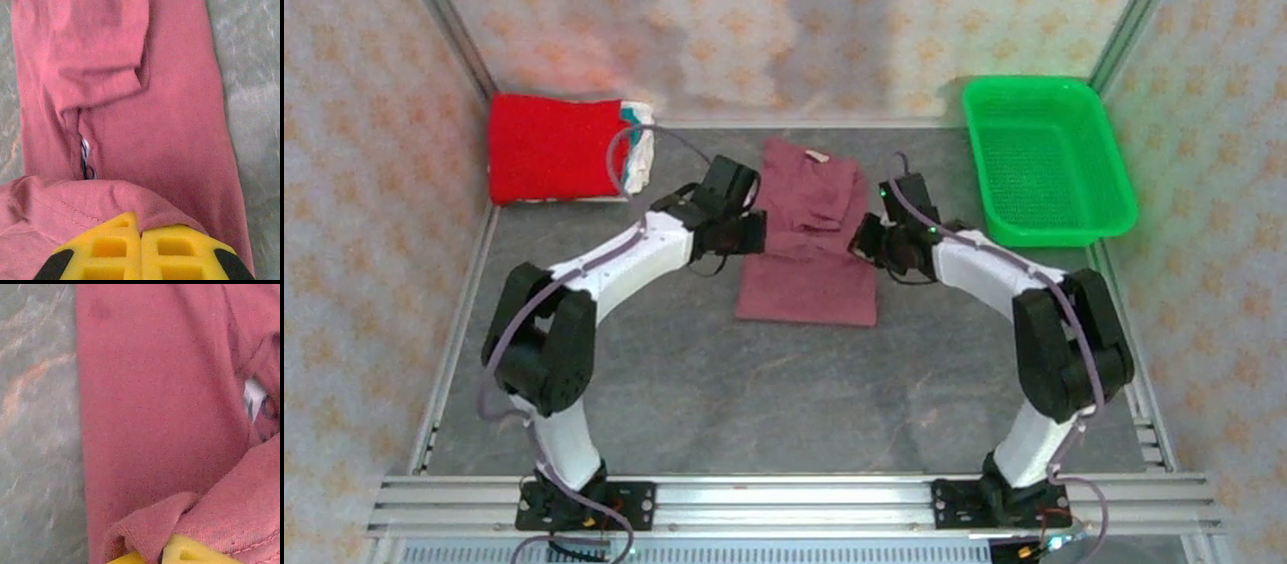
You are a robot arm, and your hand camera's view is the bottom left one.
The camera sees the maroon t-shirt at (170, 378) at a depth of 8.0 inches.
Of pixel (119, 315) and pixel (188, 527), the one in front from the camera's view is pixel (188, 527).
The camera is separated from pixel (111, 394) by 7.7 inches.
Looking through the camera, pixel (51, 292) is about 7.8 inches away.
